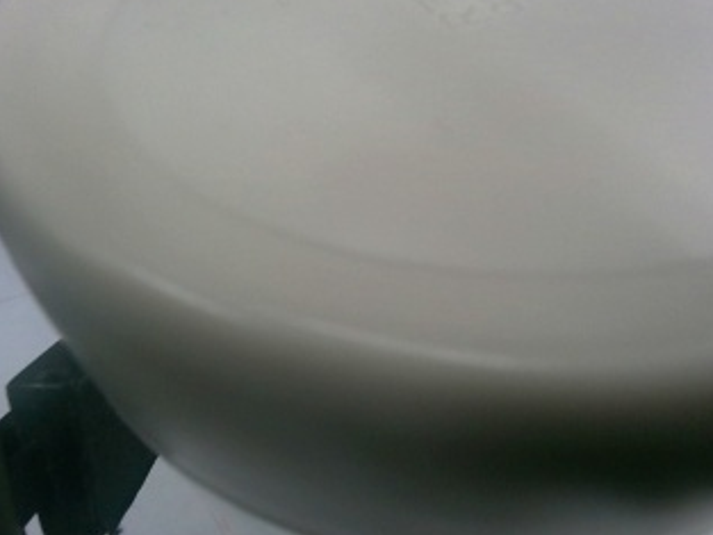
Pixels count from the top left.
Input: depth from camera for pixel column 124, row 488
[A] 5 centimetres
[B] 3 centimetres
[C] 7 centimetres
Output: C
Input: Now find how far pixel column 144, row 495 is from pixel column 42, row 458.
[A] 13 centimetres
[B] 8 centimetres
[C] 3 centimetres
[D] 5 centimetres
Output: A
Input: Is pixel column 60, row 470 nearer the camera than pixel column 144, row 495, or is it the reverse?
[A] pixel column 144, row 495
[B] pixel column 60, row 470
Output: B
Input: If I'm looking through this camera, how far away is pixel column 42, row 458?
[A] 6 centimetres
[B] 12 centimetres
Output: A
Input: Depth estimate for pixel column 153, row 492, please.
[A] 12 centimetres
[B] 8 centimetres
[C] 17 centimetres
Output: C
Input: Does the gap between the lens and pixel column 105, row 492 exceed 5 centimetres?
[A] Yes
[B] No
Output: A
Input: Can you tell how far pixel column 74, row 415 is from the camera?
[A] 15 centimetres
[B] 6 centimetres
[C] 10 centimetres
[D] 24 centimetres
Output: B
